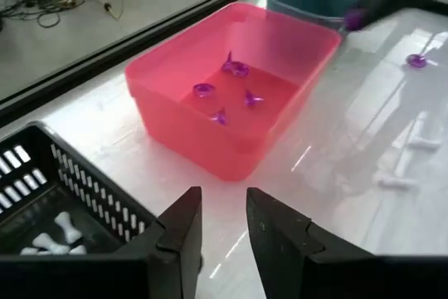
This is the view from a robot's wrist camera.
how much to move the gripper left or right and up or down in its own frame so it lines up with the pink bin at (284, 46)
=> 82 mm right / 64 mm up
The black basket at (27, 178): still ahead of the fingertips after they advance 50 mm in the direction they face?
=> Yep
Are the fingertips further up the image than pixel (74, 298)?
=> Yep
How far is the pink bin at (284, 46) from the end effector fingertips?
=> 248 mm
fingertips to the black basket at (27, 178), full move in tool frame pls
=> 138 mm left / 30 mm down / 81 mm forward
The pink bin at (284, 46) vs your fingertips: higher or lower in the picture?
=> Higher
